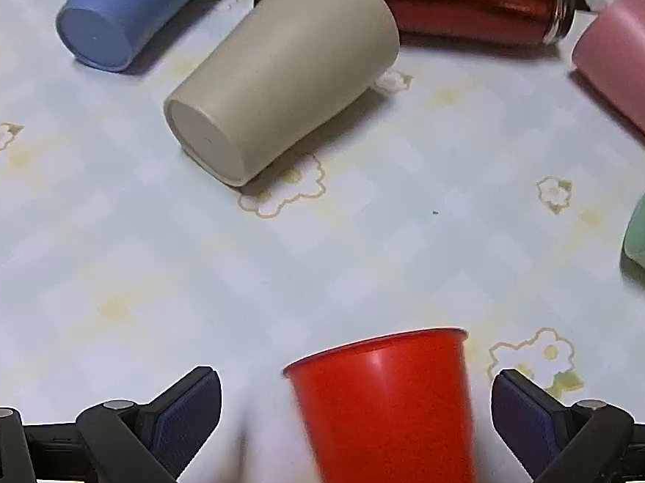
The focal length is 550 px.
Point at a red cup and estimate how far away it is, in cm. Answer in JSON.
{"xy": [384, 405], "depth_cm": 14.4}
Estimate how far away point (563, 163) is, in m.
0.29
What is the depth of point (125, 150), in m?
0.25
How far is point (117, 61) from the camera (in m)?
0.27
